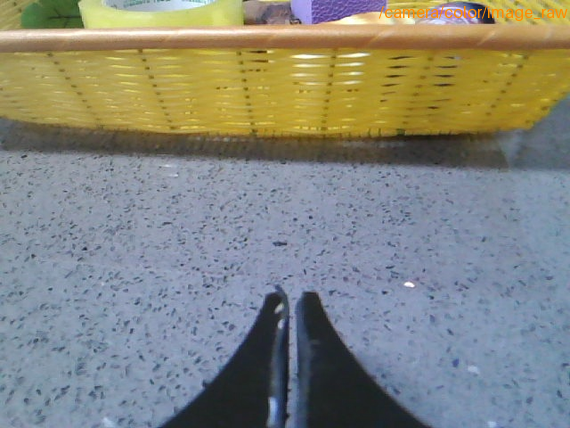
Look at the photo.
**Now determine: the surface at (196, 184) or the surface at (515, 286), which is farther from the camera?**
The surface at (196, 184)

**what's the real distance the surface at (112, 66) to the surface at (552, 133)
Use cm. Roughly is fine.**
25 centimeters

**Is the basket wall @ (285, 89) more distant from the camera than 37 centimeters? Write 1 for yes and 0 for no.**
0

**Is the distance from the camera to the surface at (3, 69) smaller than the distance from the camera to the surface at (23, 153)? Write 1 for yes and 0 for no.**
1

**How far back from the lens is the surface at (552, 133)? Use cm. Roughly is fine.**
26 centimeters

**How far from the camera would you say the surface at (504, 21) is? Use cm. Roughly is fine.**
30 centimeters

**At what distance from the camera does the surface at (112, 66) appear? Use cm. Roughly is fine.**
21 centimeters

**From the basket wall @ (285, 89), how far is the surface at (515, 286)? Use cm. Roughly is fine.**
13 centimeters

